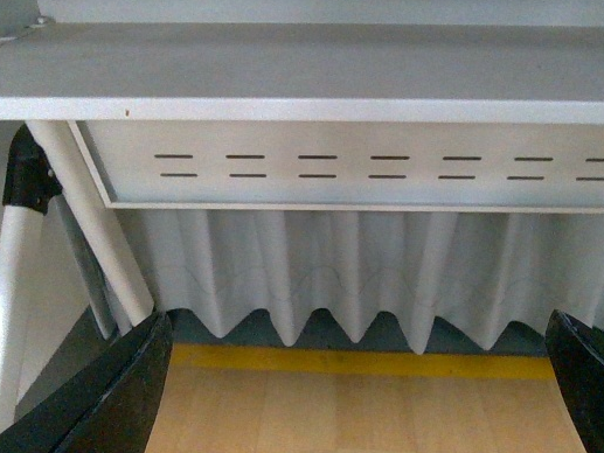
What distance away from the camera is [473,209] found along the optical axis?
0.574 m

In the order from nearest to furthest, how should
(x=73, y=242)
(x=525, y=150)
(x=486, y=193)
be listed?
1. (x=525, y=150)
2. (x=486, y=193)
3. (x=73, y=242)

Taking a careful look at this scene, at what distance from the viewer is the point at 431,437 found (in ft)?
2.259

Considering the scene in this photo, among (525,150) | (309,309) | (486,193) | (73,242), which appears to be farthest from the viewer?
(309,309)

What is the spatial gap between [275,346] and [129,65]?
0.556 m

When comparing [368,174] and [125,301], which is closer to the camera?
[368,174]

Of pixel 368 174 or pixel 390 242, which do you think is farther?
pixel 390 242

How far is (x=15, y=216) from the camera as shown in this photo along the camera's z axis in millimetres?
504

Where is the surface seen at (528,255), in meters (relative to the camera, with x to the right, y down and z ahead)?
(0.346, 0.044, 0.704)

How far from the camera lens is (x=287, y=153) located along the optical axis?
53.8cm

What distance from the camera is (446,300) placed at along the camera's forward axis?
0.794m

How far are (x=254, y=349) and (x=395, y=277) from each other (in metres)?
0.281

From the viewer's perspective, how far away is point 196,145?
0.519 m

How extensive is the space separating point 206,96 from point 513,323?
2.176ft

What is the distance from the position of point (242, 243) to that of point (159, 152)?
0.259m

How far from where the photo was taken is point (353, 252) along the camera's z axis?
2.188 feet

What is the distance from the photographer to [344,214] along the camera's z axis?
0.629 metres

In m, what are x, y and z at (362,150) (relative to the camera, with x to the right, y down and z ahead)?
(0.068, -0.086, 0.521)

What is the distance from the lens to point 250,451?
67.6 cm

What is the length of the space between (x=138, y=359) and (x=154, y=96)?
1.069 feet

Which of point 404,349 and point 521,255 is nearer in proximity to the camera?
point 521,255

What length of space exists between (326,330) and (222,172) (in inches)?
15.54

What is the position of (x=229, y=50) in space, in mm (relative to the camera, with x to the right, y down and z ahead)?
(-74, -180, 473)
